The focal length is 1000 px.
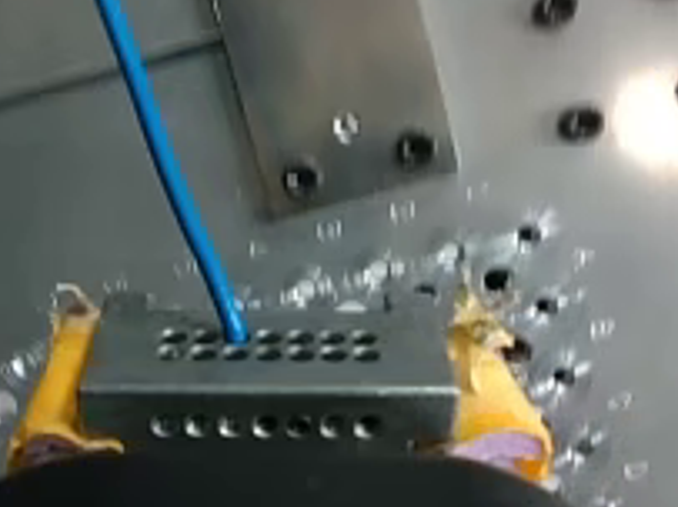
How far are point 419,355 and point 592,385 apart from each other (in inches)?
6.63

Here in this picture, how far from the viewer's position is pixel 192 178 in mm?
265

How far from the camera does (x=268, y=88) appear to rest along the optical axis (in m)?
0.260

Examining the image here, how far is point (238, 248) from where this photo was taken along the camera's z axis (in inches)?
10.52

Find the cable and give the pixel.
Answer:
(145, 95)

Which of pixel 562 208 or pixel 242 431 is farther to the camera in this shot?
pixel 562 208

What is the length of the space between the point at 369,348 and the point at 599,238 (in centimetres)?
16.6

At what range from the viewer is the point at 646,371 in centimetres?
27.1

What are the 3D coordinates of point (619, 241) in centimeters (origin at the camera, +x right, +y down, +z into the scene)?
(7.3, -0.3, 26.8)

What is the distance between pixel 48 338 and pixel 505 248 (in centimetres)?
12.6

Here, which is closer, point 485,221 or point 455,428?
point 455,428

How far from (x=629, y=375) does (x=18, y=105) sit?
17.8cm

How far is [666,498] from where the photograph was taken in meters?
0.275

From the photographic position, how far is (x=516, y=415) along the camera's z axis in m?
0.115

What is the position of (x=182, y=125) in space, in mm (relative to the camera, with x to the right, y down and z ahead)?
(-42, -34, 264)

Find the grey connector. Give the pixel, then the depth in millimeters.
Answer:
[268,338], 118 millimeters

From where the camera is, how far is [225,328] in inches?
4.65

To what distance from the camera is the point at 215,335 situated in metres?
0.118
